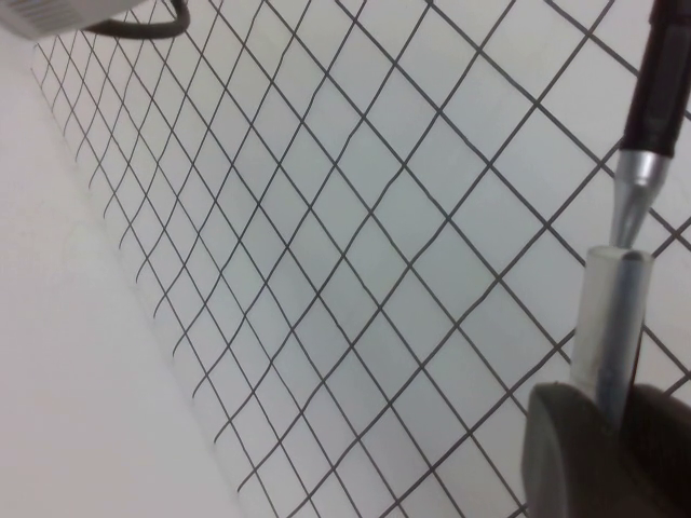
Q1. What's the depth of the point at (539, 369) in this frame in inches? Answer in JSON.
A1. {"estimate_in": 15.6}

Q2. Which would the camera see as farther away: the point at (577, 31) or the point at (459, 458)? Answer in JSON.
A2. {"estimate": "point at (459, 458)"}

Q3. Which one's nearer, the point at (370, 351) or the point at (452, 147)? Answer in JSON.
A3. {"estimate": "point at (452, 147)"}

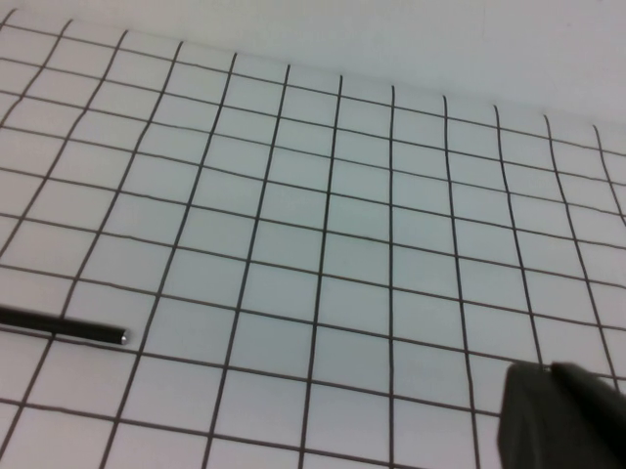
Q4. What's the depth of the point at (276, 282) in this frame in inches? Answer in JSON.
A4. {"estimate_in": 17.2}

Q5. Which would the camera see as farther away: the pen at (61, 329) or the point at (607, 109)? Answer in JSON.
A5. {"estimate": "point at (607, 109)"}

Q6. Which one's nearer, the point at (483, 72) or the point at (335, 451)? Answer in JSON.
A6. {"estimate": "point at (335, 451)"}

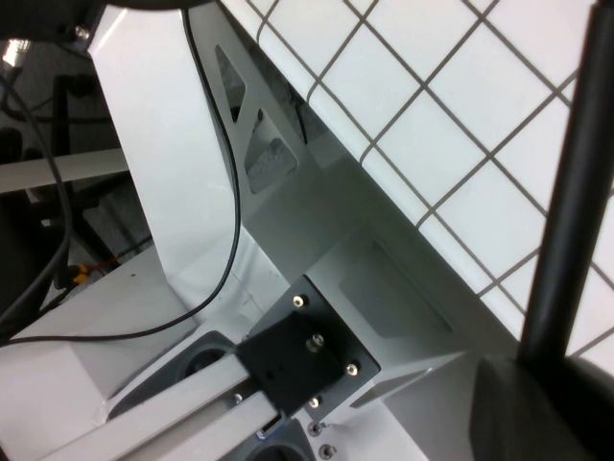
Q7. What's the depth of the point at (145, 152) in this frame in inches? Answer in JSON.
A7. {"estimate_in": 18.5}

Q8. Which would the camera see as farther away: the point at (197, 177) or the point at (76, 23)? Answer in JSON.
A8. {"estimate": "point at (197, 177)"}

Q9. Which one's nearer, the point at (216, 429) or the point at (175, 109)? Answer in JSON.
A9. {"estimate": "point at (216, 429)"}

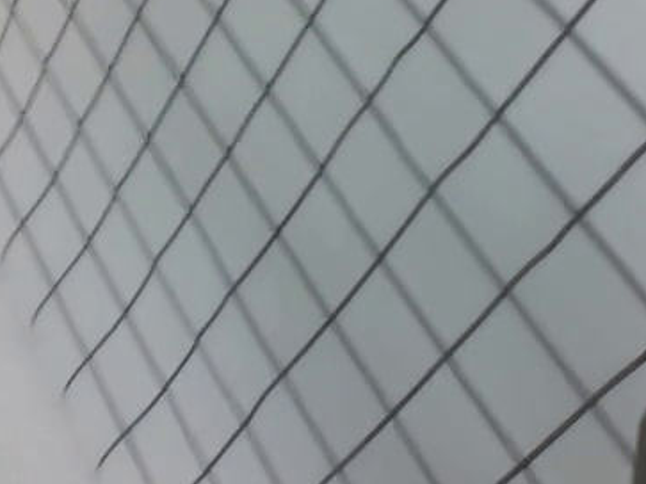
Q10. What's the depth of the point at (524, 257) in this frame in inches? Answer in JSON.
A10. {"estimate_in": 17.0}

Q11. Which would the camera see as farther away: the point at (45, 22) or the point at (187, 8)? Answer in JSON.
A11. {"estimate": "point at (45, 22)"}

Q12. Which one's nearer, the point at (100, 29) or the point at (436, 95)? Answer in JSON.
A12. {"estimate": "point at (436, 95)"}

